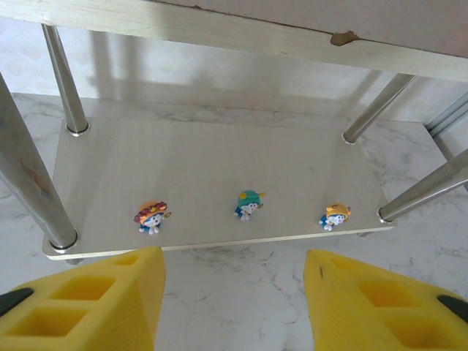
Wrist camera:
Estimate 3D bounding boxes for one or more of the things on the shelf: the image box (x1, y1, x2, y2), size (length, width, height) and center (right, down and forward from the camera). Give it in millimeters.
toy figurine with yellow hat: [134, 201, 172, 235], [39, 22, 48], [-93, 49, 329] mm
toy figurine with green hat: [233, 190, 265, 221], [33, 22, 45], [19, 40, 375] mm
toy figurine with yellow hat: [319, 203, 351, 231], [34, 22, 42], [141, 60, 406] mm

